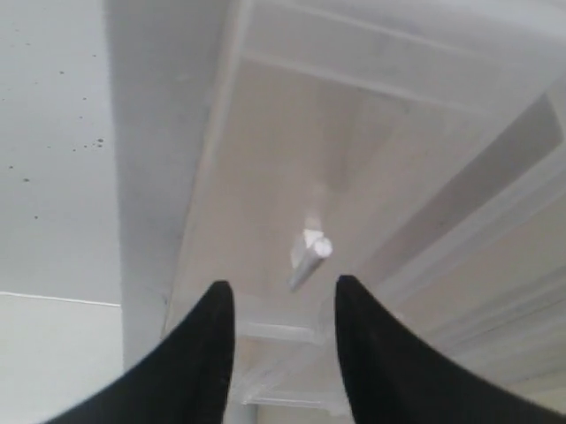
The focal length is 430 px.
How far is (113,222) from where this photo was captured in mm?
612

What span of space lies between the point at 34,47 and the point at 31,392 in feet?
2.150

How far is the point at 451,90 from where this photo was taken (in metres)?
0.105

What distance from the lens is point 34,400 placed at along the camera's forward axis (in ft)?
2.503

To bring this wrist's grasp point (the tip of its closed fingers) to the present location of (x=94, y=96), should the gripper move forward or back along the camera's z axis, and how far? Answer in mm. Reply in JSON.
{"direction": "forward", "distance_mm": 298}

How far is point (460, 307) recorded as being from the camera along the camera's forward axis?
20.8cm

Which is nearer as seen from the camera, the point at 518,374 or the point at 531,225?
the point at 531,225

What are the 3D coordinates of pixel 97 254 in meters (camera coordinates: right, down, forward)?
(-0.290, 0.093, 0.691)

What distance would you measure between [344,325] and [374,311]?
1.1 centimetres

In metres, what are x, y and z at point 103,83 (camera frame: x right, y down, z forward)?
(-0.163, -0.103, 0.404)

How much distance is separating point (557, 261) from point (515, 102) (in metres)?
0.086

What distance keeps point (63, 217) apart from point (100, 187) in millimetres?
101

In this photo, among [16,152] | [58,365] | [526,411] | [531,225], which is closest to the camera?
[526,411]

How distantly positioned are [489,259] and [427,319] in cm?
5.9

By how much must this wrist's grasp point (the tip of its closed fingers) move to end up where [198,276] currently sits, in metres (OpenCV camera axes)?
(-0.033, 0.001, 0.055)

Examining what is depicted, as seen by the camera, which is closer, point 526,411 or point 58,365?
point 526,411

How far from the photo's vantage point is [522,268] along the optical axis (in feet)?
0.565

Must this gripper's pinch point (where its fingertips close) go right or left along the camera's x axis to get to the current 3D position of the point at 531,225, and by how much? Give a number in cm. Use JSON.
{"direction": "right", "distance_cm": 9.0}

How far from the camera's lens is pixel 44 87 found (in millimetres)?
409

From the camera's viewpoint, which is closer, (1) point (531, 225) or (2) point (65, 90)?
(1) point (531, 225)

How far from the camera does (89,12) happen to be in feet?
1.127

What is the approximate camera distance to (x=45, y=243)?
661 mm

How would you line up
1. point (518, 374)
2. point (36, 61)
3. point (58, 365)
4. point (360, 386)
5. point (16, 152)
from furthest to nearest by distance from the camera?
1. point (58, 365)
2. point (16, 152)
3. point (36, 61)
4. point (518, 374)
5. point (360, 386)

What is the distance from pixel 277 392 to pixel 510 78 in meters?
0.313

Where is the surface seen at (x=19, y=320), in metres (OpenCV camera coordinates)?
(-0.478, 0.227, 0.801)

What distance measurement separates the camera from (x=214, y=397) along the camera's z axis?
10.8cm

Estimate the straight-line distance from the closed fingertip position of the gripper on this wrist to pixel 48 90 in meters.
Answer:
0.388
